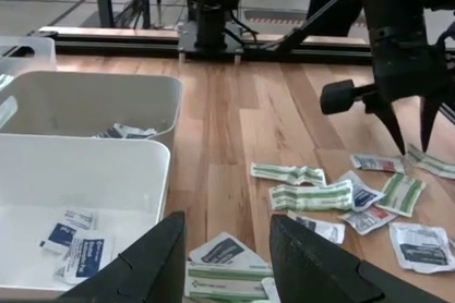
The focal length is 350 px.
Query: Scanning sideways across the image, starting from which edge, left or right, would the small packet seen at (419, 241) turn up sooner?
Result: Right.
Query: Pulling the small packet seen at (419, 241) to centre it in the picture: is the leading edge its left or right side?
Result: Left.
